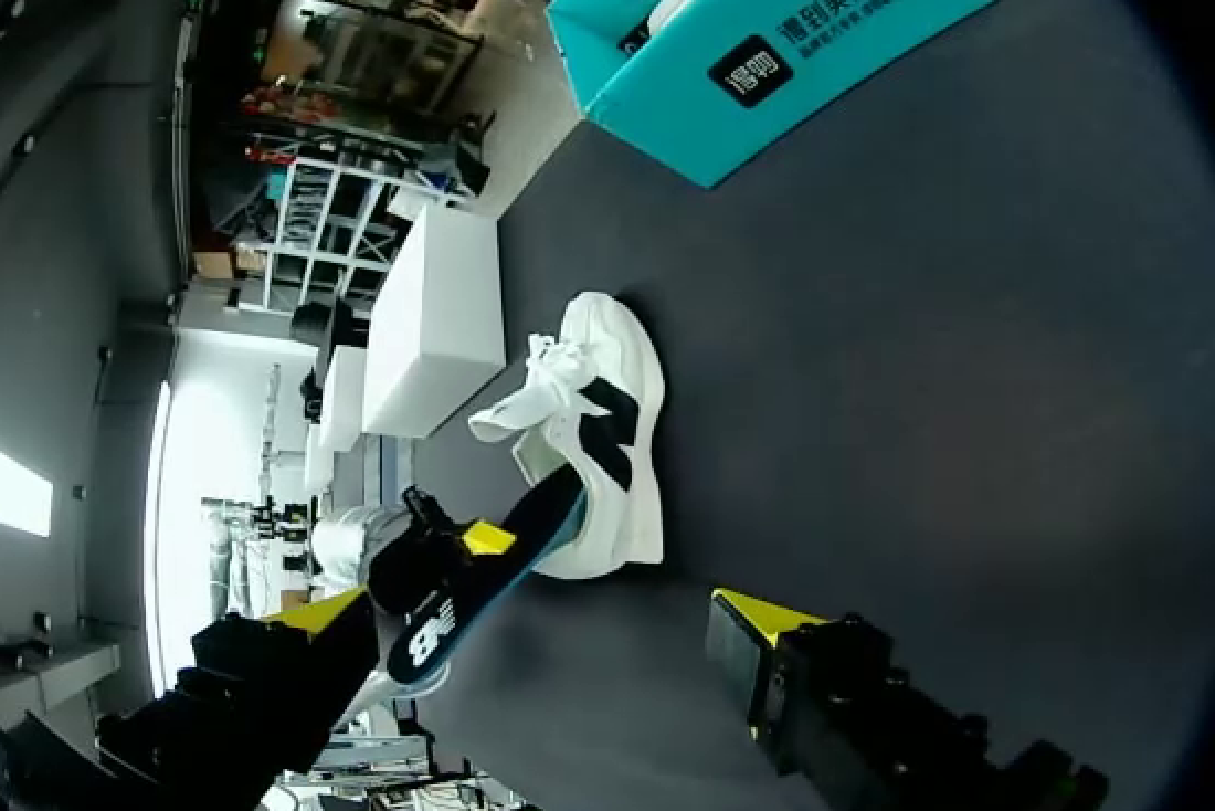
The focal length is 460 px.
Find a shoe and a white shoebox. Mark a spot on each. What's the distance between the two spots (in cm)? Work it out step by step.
Shoe: pixel (586, 405), depth ≈ 40.8 cm
White shoebox: pixel (434, 336), depth ≈ 64.3 cm
Offset across the image ≈ 22.4 cm
Depth offset = 64.3 - 40.8 = 23.5 cm
Total distance = sqrt(offset across the image^2 + depth offset^2) = sqrt(22.4^2 + 23.5^2) = 32.5 cm
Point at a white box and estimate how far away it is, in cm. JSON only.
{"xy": [341, 420], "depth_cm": 157.1}
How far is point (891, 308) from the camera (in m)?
0.245
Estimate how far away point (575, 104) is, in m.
2.140
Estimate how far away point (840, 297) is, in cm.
28.0
